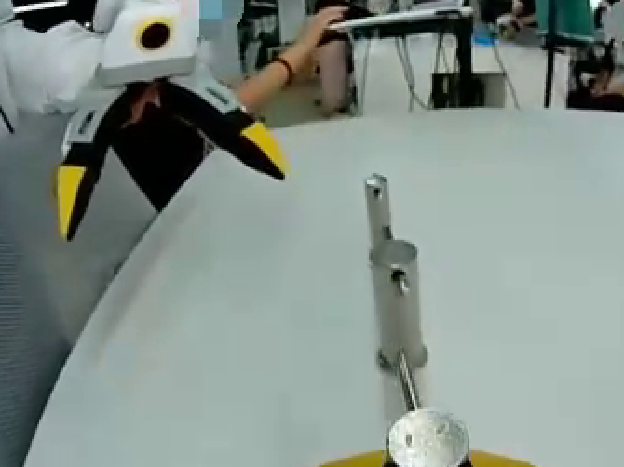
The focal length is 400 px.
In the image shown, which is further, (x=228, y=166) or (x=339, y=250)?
(x=228, y=166)

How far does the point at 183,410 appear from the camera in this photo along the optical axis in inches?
7.22

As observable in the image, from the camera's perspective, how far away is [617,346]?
0.154 meters

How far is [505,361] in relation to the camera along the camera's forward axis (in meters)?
0.168

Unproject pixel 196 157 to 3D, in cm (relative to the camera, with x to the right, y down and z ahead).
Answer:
(-26.3, -17.2, 85.2)

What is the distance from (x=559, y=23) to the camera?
4.474 ft

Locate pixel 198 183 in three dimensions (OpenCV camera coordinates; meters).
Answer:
(-0.145, -0.064, 0.483)

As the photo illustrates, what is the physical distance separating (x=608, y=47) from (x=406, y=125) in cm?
218.2

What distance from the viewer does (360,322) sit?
0.215 meters

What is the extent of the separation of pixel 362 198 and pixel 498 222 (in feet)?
0.408

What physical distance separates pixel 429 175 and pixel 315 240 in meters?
0.149

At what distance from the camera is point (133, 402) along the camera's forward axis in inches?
7.60

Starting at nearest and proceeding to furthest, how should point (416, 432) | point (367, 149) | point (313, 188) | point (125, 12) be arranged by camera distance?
point (416, 432)
point (125, 12)
point (313, 188)
point (367, 149)

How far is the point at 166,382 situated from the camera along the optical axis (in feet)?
0.667

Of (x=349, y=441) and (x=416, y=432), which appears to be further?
(x=349, y=441)

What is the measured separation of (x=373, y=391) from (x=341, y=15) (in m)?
0.767

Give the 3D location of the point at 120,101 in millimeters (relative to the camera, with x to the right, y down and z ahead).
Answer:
(-150, -101, 264)

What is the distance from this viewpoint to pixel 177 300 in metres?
0.271

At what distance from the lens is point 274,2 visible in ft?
15.453

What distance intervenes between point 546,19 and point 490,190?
1750mm

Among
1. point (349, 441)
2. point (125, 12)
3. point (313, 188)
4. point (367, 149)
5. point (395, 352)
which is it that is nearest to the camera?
point (349, 441)

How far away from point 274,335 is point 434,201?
18.7cm

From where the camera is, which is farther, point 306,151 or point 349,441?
point 306,151
